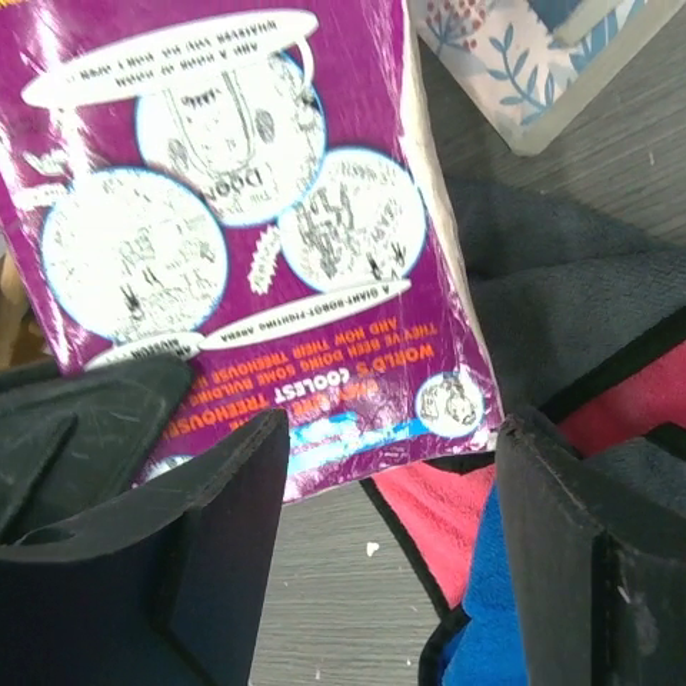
Tell me the sideways offset of the purple book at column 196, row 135 relative to the end effector.
(a) right by 0.052 m
(b) left by 0.052 m
(b) left by 0.052 m
How far is the purple book from me, looking through this camera?
(a) 0.361 m
(b) 0.077 m
(c) 0.167 m
(d) 0.781 m
(c) 0.167 m
